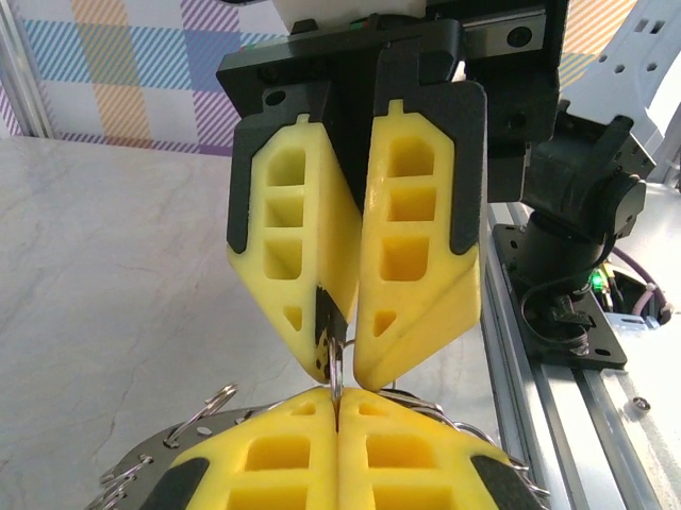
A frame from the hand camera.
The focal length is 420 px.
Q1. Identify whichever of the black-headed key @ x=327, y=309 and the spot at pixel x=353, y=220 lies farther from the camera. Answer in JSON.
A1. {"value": "spot at pixel x=353, y=220"}

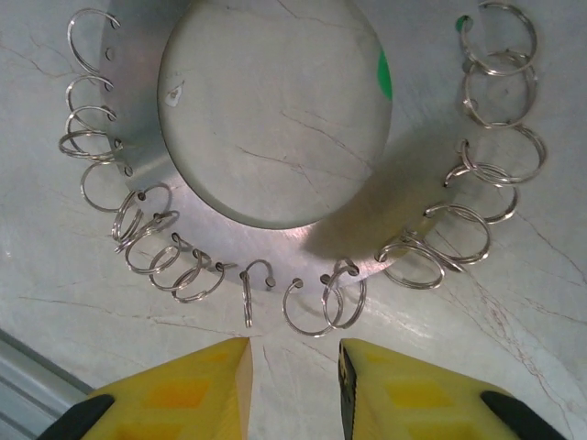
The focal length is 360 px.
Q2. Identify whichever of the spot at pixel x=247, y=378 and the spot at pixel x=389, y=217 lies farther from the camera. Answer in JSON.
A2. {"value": "spot at pixel x=389, y=217"}

